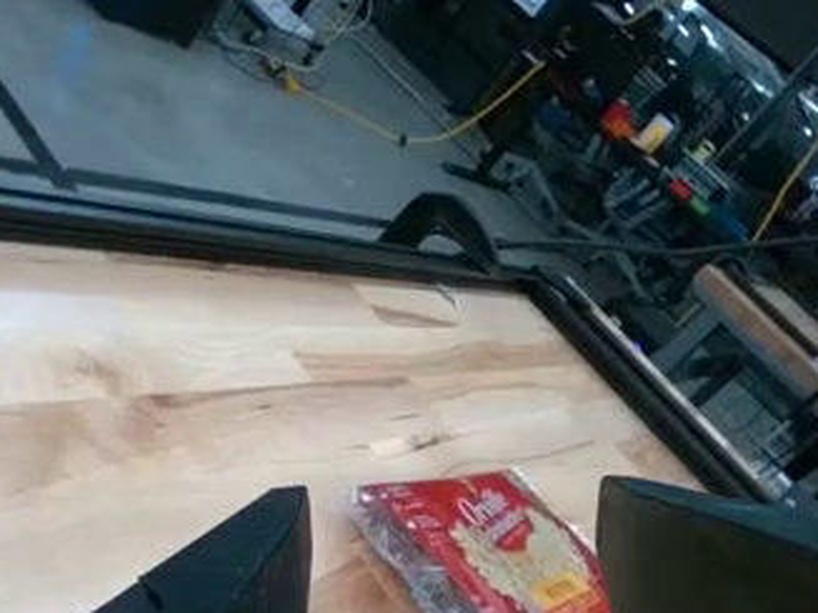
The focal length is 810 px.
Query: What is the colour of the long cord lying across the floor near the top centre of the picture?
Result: The cord is yellow.
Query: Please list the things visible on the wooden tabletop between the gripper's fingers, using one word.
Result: Packet
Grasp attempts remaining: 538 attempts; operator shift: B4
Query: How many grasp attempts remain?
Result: 538 attempts
Query: What depth does the camera see the lone bag at (x=484, y=574) at?
Result: 38.0 cm
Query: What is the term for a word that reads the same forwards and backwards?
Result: A palindrome
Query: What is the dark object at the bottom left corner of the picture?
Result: A gripper finger
